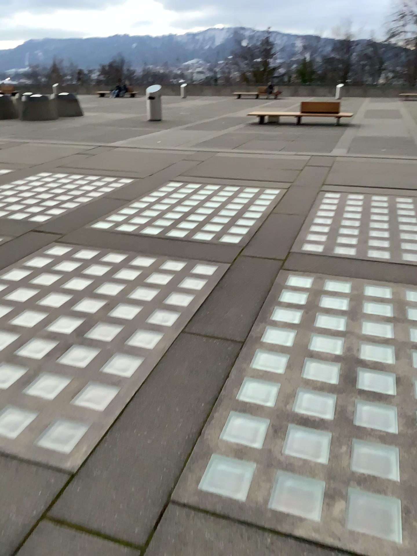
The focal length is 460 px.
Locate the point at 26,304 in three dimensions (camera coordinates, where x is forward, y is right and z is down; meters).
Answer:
(3.13, -1.23, 0.22)

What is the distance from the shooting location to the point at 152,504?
1676 mm

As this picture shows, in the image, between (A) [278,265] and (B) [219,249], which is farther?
(B) [219,249]

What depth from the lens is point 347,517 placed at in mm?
1631

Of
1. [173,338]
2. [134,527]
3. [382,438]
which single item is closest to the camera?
[134,527]

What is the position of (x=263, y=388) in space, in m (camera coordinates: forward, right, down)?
(2.29, 0.27, 0.58)

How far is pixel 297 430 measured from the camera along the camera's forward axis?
6.64 feet

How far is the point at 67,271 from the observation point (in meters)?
3.62

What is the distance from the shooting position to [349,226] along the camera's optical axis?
4.52 meters

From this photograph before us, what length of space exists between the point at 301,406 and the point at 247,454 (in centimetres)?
40

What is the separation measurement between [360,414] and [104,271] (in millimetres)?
2221

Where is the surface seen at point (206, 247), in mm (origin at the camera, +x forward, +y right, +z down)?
(4055, -11, -213)

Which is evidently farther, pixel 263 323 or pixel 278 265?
pixel 278 265

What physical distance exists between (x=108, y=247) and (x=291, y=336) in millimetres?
2002

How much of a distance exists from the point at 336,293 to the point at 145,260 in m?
1.53

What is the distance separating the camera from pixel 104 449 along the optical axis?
1.92 m

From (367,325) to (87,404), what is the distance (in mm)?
1685

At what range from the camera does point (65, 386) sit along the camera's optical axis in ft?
7.57

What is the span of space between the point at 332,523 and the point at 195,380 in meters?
0.95

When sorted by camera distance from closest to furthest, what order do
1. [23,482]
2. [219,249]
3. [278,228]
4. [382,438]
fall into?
[23,482], [382,438], [219,249], [278,228]

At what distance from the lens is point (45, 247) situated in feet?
13.5

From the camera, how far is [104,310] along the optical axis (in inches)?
119

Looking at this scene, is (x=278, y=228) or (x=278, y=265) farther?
(x=278, y=228)
